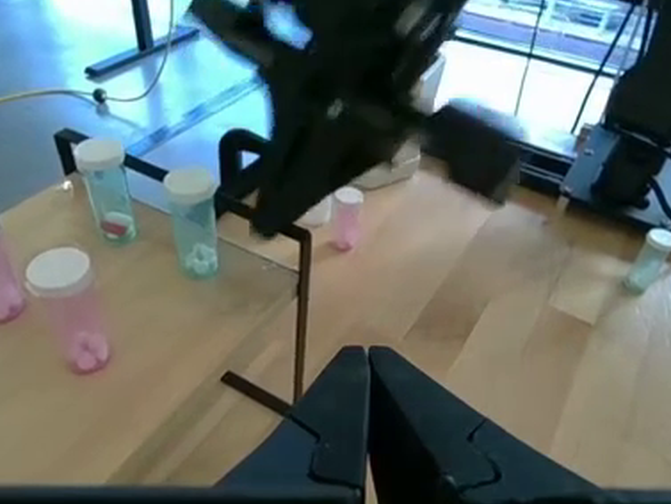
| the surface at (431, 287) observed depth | 22.5 in. |
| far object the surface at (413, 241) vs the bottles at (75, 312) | The surface at (413, 241). |
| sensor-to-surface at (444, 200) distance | 27.2 in. |
